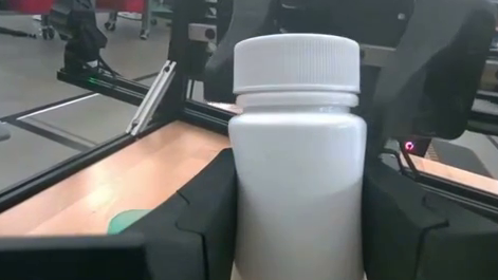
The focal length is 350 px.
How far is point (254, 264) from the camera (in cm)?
8.6
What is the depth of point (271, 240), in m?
0.083
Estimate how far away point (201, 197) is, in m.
0.073
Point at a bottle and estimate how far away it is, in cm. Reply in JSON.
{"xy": [296, 133], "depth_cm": 8.2}
